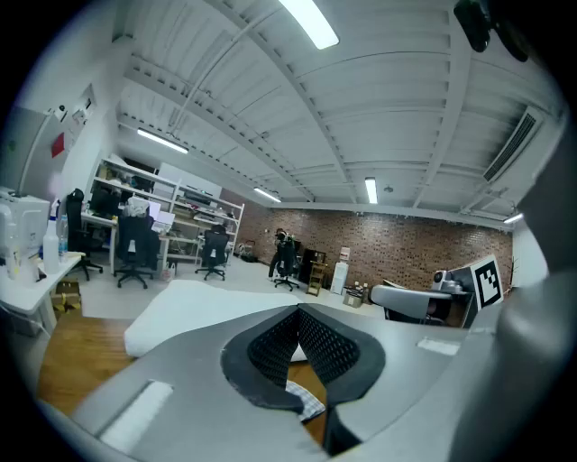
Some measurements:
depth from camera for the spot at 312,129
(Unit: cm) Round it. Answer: 179 centimeters
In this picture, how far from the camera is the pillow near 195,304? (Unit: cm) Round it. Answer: 38 centimeters
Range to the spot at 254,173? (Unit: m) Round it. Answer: 3.71 meters
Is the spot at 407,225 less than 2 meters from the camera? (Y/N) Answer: N
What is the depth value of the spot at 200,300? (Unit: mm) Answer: 418 millimeters
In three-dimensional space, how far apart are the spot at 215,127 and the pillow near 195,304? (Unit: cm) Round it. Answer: 262 centimeters
